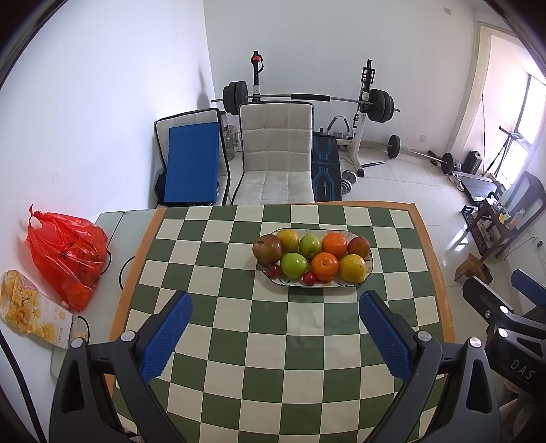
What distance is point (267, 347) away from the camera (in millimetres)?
385

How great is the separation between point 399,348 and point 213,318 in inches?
16.98

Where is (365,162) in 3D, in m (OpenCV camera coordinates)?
(0.990, -0.750, 2.038)

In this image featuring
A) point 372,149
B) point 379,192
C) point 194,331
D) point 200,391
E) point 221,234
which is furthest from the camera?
point 372,149

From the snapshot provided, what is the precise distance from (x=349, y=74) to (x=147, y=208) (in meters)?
2.146

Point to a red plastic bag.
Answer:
(68, 254)

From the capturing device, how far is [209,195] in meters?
1.036

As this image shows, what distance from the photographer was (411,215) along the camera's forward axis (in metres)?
0.590

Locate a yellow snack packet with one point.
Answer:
(32,308)

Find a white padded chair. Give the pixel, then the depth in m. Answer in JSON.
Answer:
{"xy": [276, 153], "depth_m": 1.143}

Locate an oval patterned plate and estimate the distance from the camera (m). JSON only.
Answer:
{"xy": [369, 269], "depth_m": 0.459}

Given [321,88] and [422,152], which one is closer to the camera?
[321,88]

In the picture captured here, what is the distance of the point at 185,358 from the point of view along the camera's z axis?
0.363 m

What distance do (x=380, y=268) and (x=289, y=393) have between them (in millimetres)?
370

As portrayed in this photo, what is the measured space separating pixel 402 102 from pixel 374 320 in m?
2.609

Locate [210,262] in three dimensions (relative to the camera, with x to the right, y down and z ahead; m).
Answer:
(-0.163, 0.078, 0.514)

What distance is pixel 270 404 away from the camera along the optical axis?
1.005ft

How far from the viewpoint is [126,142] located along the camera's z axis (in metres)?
0.769

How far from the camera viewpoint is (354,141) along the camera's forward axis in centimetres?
194.8

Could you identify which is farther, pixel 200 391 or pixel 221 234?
pixel 221 234

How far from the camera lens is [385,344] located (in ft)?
0.244
